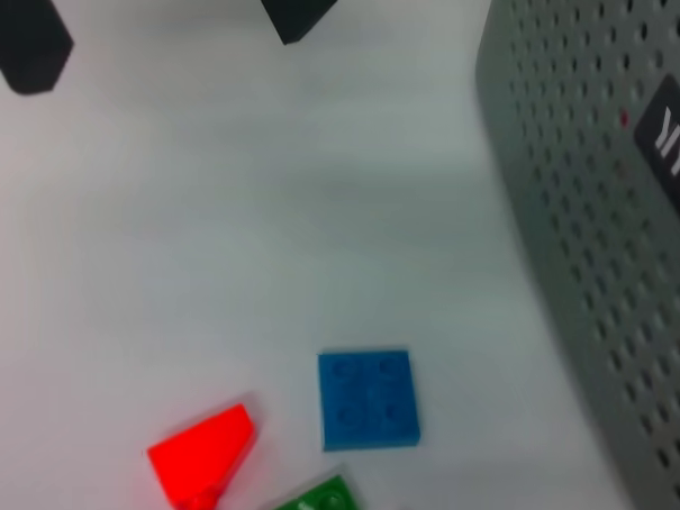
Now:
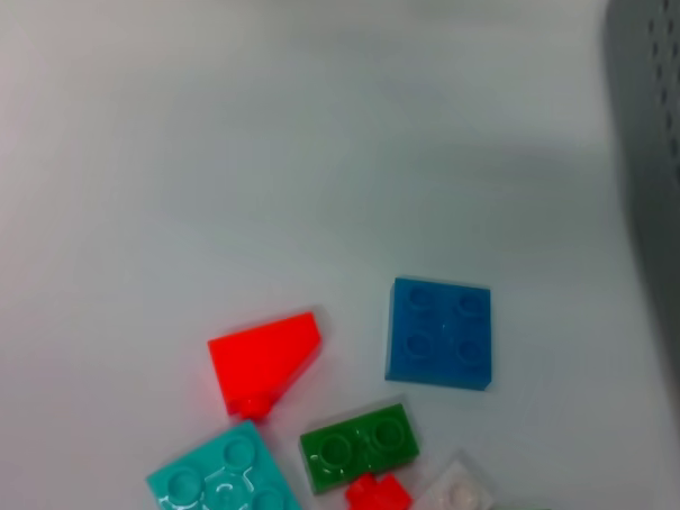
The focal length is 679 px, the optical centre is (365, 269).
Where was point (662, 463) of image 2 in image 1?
[586, 484]
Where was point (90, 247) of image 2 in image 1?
[21, 374]
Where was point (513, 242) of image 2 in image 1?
[423, 299]
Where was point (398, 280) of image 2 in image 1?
[321, 356]
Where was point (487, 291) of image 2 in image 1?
[404, 352]
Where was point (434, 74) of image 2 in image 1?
[330, 151]
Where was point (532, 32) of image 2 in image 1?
[414, 97]
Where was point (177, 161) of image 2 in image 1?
[95, 275]
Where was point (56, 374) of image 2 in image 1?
[6, 505]
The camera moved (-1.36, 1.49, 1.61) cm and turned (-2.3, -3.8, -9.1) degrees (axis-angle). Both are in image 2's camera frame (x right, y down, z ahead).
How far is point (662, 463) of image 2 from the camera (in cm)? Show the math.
Match in image 1: (586, 484)
Lens distortion: small
Without the rotation = (586, 484) rotated by (2.3, 3.8, 9.1) degrees = (598, 495)
Parallax in x = 598 - 662 = -64 px
Pixels from centre = 598 - 365 = 233 px
Depth = (focal length * move right - pixels from centre * move ahead) / parallax = (679 * (-1.36) - 233 * 1.61) / (-64) = (-923.44 - 375.13) / (-64) = -1298.57 / (-64) = 20.3 cm
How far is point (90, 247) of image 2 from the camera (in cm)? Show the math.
Match in image 1: (21, 374)
Lens distortion: small
Without the rotation = (21, 374) rotated by (2.3, 3.8, 9.1) degrees = (67, 293)
Parallax in y = 293 - 247 = 46 px
Pixels from centre = 293 - 269 = 24 px
Depth = (focal length * move down - pixels from centre * move ahead) / parallax = (679 * 1.49 - 24 * 1.61) / 46 = (1011.71 - 38.64) / 46 = 973.07 / 46 = 21.2 cm
